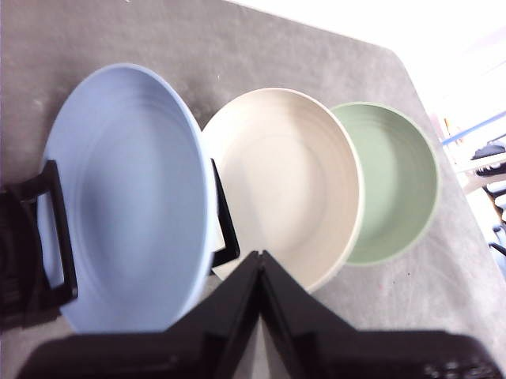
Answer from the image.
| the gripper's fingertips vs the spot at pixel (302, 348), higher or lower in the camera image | higher |
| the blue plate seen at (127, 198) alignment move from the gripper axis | 4.0 inches left / 1.2 inches down |
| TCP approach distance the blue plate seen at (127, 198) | 5.9 inches |
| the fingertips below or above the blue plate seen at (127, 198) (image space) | below |
